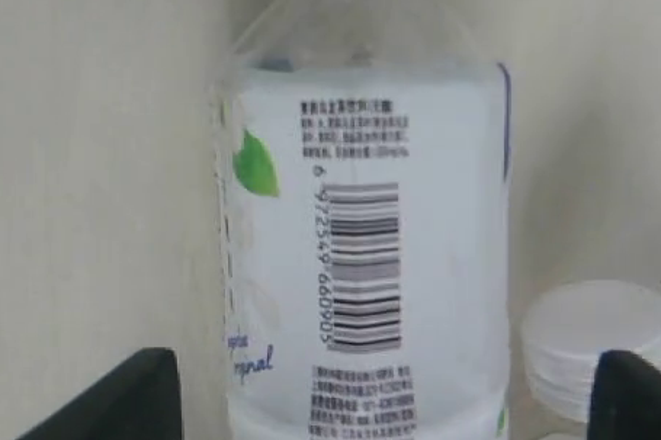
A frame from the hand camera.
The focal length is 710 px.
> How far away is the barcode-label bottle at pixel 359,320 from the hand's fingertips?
1.7 cm
